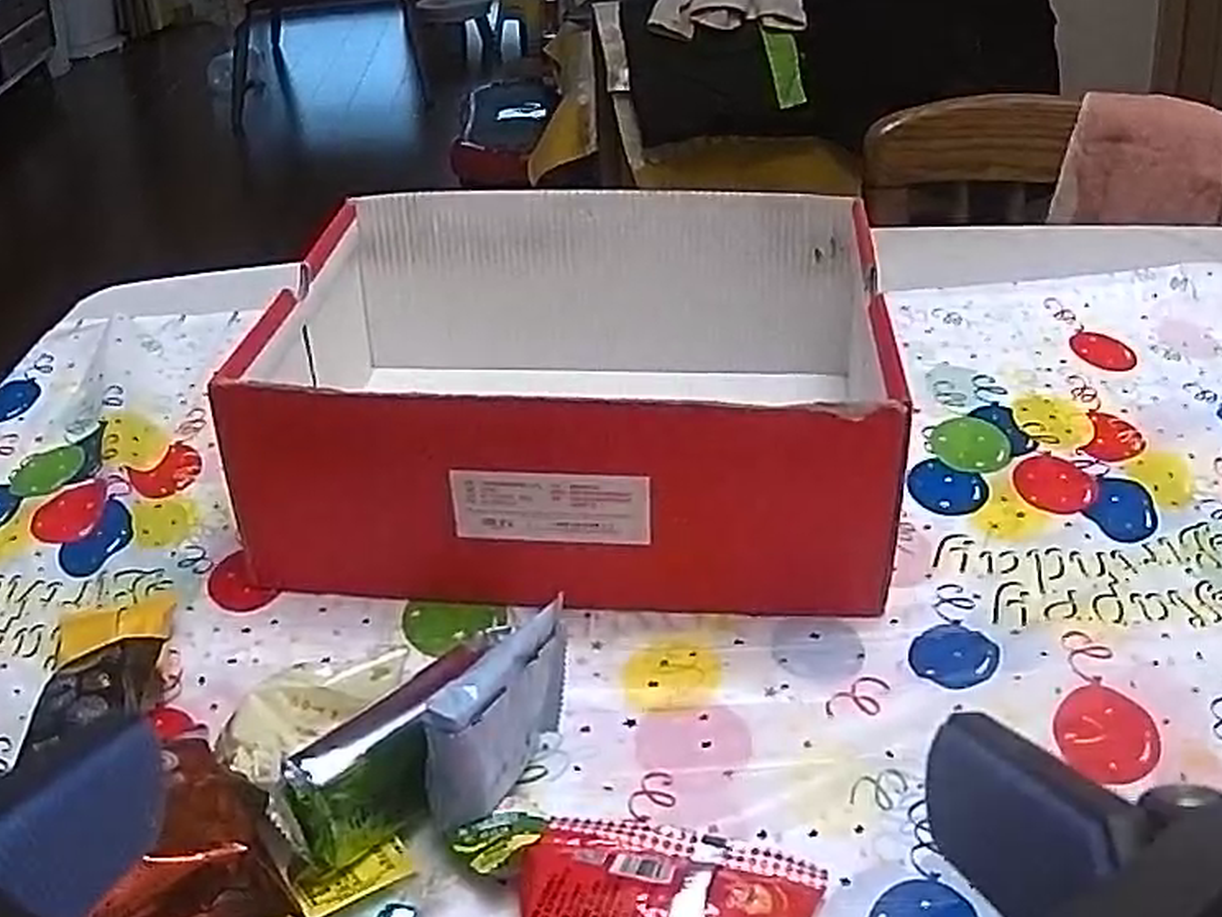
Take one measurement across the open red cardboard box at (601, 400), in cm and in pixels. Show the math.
Real span ≈ 27.8 cm
Endpoints: (210, 393), (910, 407)
Span in pixels = sqrt((910 - 210)^2 + (407 - 393)^2) = 700 px
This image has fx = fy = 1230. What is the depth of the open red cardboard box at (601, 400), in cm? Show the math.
Depth = focal length * real span / span in pixels = 1230 * 27.8 / 700 = 48.8 cm
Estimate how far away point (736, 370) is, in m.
0.685
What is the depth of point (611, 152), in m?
2.289
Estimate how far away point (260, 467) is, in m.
0.509
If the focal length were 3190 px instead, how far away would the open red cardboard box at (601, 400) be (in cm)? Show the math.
Depth = focal length * real span / span in pixels = 3190 * 27.8 / 700 = 126.7 cm
